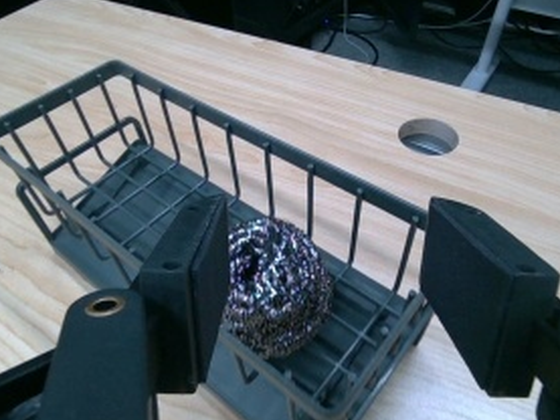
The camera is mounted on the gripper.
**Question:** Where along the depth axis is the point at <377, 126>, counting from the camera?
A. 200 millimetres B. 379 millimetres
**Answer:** B

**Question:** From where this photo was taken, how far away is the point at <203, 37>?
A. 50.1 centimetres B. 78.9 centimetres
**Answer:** A

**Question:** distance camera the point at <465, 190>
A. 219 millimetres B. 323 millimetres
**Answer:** B

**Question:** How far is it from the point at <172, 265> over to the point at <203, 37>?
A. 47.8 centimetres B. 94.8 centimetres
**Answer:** A

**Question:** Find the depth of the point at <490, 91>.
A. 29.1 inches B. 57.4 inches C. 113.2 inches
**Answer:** B

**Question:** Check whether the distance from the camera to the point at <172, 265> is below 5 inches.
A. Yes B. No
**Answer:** A

